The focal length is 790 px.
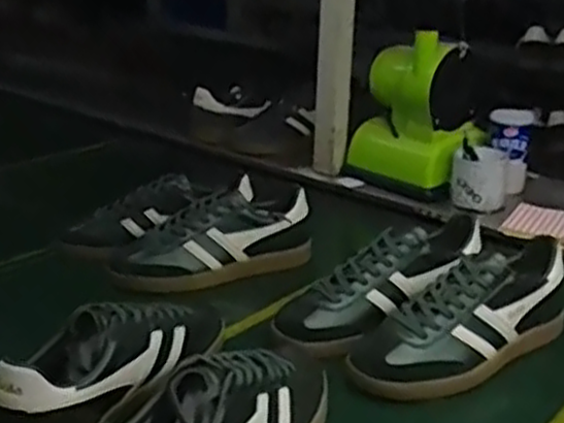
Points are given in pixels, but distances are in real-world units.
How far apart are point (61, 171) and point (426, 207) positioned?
2.338 feet

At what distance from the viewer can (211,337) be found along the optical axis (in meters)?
0.797

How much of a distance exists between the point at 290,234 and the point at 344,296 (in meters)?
0.195

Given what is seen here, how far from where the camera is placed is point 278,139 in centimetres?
141.5

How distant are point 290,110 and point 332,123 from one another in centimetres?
20.7

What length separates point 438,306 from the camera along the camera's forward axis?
0.790 metres

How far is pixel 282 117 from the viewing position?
143.8 cm

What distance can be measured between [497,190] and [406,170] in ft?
0.456

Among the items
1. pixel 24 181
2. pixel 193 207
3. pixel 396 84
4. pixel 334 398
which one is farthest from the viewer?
pixel 24 181

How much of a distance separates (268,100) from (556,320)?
76.1 centimetres

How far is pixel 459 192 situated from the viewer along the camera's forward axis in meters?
1.154

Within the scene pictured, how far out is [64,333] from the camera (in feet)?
2.291

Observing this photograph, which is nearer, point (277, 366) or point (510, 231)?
point (277, 366)

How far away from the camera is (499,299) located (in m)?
0.806

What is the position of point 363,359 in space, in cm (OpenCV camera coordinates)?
(8.0, 14.5, 76.8)

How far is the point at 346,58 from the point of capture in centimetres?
124.7

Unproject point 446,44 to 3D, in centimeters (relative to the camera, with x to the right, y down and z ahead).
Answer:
(24.5, -24.7, 116.2)

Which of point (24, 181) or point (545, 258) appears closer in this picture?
point (545, 258)

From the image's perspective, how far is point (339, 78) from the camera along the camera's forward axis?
4.107 ft

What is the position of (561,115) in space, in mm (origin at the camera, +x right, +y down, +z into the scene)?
(682, -235, 1902)

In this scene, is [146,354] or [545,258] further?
[545,258]

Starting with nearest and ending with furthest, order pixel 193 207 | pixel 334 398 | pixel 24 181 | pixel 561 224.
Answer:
pixel 334 398, pixel 193 207, pixel 561 224, pixel 24 181

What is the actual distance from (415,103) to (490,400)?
1.651 feet
